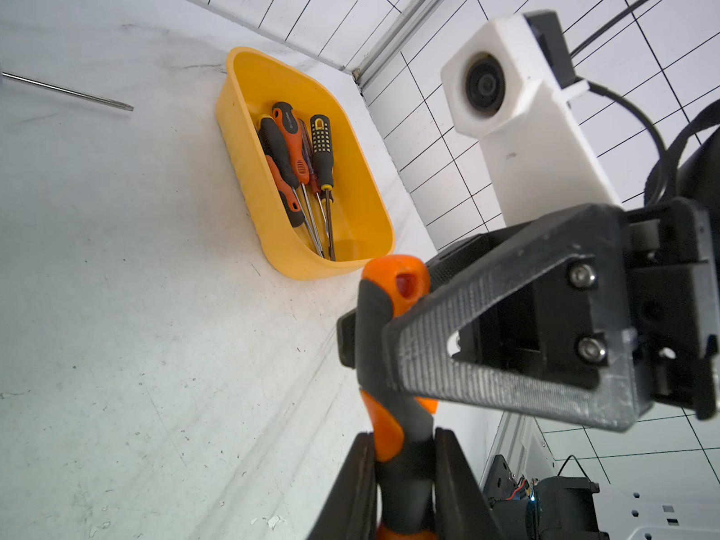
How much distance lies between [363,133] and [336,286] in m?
0.34

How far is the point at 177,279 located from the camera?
0.27 m

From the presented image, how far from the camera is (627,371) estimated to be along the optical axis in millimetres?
75

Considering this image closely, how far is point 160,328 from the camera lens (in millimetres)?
244

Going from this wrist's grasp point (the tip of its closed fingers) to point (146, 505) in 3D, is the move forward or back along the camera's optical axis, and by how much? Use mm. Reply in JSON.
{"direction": "forward", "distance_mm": 109}

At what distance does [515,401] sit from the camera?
7.1cm

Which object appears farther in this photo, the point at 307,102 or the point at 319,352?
the point at 307,102

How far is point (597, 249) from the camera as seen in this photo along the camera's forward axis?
3.04 inches

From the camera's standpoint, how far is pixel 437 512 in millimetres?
76

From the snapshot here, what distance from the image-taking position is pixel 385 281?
3.01 inches

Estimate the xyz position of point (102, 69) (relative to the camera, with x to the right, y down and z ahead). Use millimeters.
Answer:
(-219, -162, 290)

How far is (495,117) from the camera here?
0.09 meters

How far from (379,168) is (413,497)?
56.0cm

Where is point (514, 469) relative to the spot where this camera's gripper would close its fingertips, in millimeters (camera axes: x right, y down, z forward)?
(251, 267, 393)

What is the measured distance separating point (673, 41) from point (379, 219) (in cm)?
53.8

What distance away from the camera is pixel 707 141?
114mm

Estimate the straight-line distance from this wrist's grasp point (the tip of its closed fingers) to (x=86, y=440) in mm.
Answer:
204

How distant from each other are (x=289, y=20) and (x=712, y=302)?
0.62 metres

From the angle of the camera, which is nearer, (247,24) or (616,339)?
(616,339)

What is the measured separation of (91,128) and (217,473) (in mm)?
267

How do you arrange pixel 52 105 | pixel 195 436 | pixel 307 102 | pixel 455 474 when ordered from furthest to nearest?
pixel 307 102 → pixel 52 105 → pixel 195 436 → pixel 455 474

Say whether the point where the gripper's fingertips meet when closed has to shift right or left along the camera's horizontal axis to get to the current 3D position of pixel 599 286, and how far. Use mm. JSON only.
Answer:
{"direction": "right", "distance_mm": 55}

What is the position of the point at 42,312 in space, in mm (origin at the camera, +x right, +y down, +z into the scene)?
(-190, 24, 208)

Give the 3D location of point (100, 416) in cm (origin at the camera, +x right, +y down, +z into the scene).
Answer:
(-15.7, 8.4, 20.6)

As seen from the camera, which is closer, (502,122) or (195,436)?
(502,122)

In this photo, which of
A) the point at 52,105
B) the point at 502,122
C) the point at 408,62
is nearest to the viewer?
the point at 502,122

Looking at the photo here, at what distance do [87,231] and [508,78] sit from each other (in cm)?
28.1
